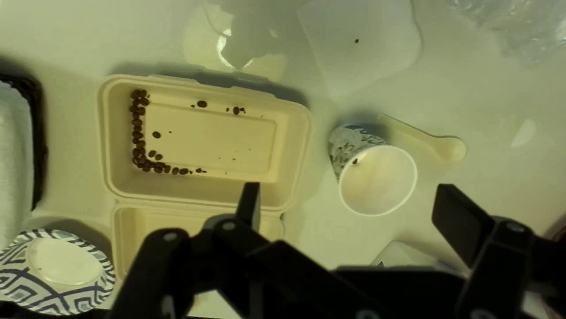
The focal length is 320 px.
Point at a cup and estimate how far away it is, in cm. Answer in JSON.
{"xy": [376, 181], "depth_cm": 41.3}
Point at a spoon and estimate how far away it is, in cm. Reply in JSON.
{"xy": [438, 144], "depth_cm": 46.6}
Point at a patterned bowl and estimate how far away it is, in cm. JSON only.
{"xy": [62, 270], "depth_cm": 47.8}
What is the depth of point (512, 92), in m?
0.448
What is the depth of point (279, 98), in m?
0.414
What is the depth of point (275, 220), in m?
0.443
